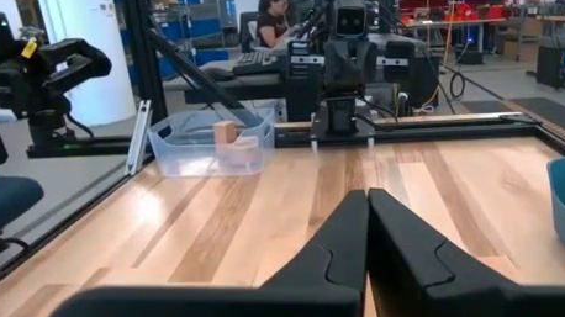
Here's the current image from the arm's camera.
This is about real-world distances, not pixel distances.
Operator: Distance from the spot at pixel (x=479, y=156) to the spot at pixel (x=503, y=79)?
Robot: Approximately 446.8 centimeters.
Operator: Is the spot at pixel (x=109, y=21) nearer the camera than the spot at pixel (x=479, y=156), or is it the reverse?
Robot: The spot at pixel (x=479, y=156).
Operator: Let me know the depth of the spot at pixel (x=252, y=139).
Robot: Approximately 68.7 centimeters.
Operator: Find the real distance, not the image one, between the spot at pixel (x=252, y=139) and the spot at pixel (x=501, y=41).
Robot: Approximately 470.0 centimeters.
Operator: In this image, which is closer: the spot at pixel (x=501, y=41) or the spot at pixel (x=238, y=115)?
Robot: The spot at pixel (x=238, y=115).
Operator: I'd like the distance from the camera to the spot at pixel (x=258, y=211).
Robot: Approximately 54.2 centimeters.
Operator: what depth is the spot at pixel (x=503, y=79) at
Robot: Approximately 437.0 centimeters.
